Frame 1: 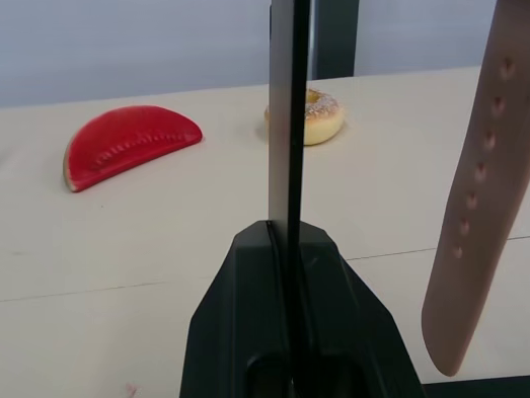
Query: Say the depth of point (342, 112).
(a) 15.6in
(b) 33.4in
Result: (a) 15.6in
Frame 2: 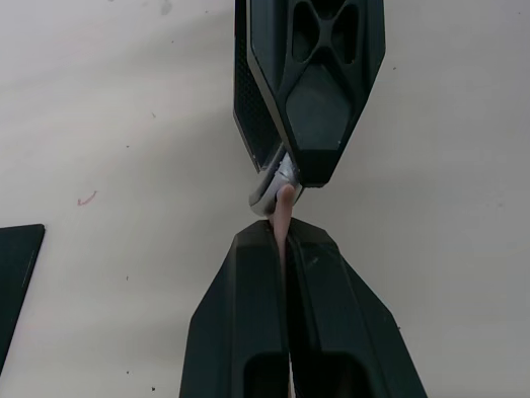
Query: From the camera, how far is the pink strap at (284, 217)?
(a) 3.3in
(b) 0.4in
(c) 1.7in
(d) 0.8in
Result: (a) 3.3in
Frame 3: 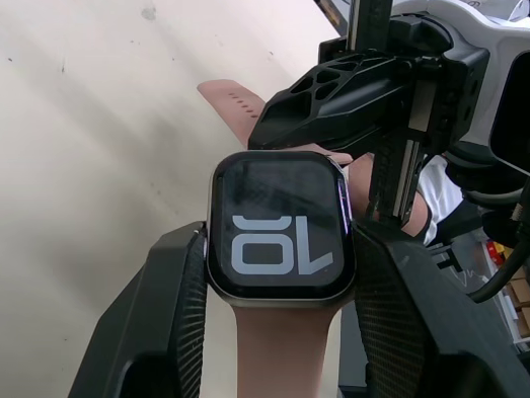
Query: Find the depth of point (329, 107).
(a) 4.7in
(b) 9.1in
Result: (a) 4.7in
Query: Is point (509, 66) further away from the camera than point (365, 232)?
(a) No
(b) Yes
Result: (b) Yes
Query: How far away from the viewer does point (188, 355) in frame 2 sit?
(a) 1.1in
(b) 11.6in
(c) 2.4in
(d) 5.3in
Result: (c) 2.4in
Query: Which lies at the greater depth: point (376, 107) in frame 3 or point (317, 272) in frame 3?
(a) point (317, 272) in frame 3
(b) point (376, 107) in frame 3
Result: (b) point (376, 107) in frame 3
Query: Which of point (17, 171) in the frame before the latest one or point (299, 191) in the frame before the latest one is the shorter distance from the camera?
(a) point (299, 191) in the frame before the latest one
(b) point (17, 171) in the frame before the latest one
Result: (a) point (299, 191) in the frame before the latest one
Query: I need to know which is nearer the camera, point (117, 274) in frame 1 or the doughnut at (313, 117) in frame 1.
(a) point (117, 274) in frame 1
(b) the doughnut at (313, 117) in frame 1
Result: (a) point (117, 274) in frame 1
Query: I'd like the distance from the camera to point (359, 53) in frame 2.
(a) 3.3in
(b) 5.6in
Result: (a) 3.3in
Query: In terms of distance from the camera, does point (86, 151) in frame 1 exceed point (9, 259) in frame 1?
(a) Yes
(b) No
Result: (a) Yes
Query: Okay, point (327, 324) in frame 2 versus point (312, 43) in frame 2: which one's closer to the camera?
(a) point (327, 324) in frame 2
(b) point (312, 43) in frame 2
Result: (a) point (327, 324) in frame 2
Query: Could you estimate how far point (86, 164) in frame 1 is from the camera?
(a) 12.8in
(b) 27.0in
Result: (a) 12.8in
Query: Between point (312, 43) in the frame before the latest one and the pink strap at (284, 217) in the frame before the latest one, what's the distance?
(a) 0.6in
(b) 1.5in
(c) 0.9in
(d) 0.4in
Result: (b) 1.5in
